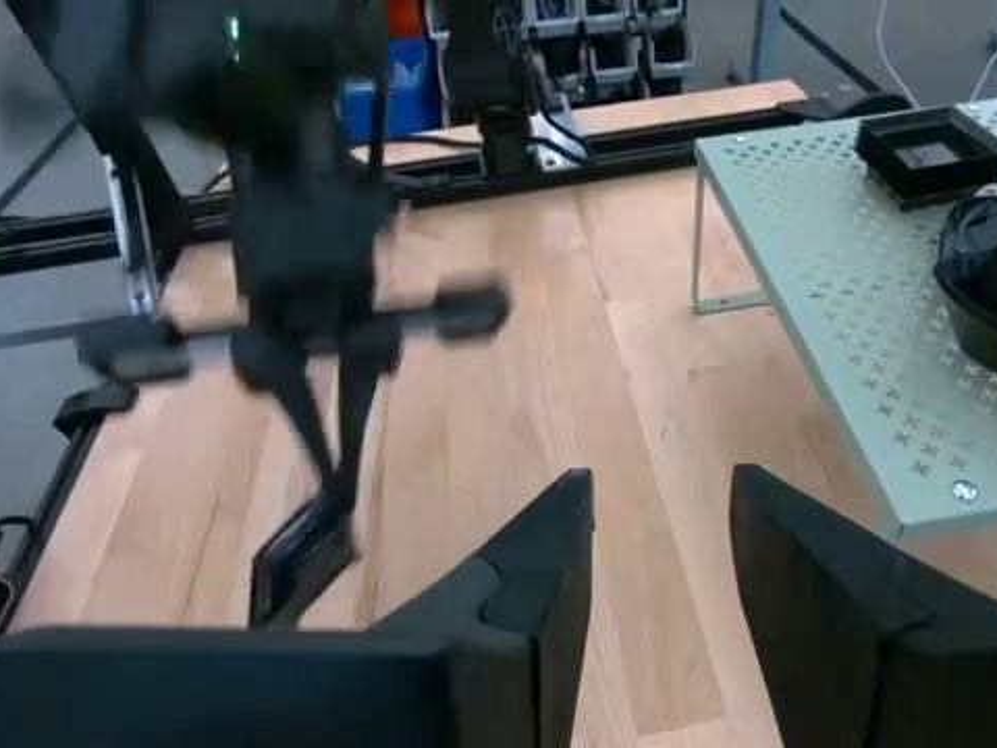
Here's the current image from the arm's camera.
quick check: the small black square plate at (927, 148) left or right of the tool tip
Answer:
right
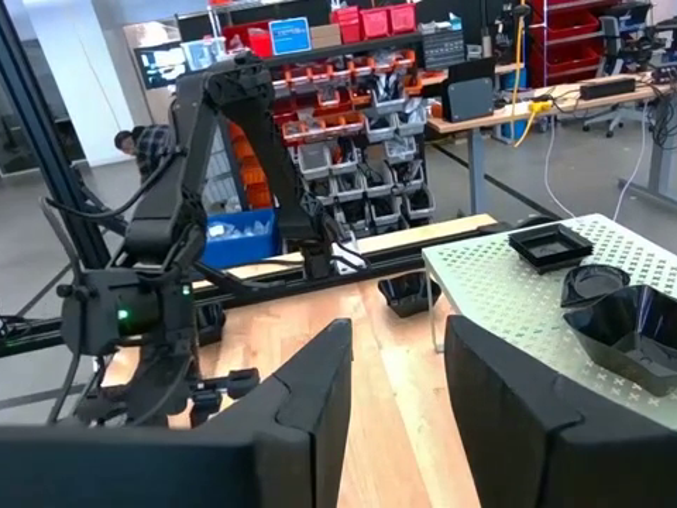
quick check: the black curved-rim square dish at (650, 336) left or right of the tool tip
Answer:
right
